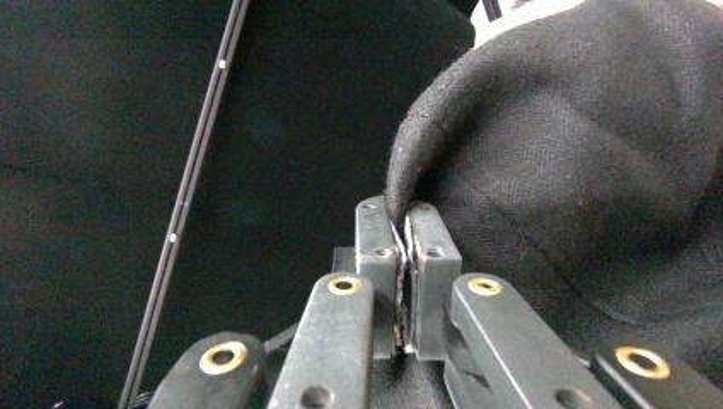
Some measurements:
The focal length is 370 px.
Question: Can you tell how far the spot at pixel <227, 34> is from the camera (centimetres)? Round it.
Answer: about 101 centimetres

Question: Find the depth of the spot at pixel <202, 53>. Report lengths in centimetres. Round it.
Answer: about 102 centimetres

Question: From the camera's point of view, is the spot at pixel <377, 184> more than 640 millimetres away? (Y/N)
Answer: Y

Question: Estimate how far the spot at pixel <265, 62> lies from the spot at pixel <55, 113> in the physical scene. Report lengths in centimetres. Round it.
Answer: about 55 centimetres

